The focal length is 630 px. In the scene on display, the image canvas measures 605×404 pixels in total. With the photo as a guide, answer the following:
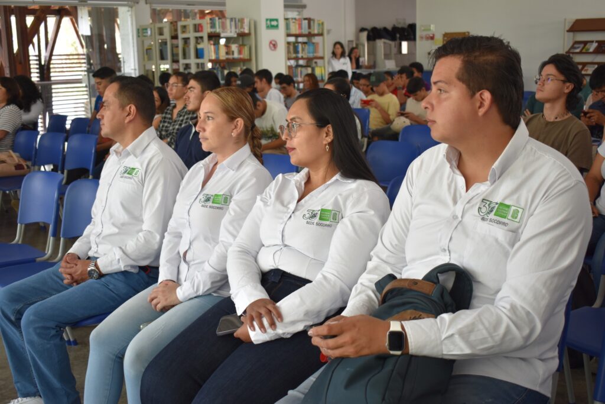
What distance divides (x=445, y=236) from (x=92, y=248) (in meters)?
1.84

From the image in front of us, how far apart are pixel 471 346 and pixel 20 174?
16.1ft

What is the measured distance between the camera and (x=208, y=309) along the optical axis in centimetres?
227

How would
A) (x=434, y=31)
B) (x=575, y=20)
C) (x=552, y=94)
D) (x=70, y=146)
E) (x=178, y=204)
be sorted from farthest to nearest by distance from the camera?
1. (x=434, y=31)
2. (x=575, y=20)
3. (x=70, y=146)
4. (x=552, y=94)
5. (x=178, y=204)

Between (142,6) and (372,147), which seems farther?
(142,6)

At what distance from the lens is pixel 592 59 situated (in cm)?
1171

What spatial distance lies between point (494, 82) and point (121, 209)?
71.3 inches

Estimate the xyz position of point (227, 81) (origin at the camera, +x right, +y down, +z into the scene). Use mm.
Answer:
(-991, -1599, 8422)

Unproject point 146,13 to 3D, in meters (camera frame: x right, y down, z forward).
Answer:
(-3.19, -3.85, 13.02)

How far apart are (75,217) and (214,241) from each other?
113cm

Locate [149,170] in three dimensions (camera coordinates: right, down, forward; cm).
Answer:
(-69, -14, 285)

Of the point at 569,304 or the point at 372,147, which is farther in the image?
the point at 372,147

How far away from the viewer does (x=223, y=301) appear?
90.7 inches

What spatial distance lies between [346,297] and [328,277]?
0.30 ft

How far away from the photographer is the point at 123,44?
1318 cm

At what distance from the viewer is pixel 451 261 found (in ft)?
5.53

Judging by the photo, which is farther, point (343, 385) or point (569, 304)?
point (569, 304)

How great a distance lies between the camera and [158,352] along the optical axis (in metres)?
2.18

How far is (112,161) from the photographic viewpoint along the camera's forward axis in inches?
120

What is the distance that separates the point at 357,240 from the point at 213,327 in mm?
571

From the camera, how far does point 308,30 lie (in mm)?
13359

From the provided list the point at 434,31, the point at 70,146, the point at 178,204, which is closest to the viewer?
the point at 178,204

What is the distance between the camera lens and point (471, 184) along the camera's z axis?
5.72 feet
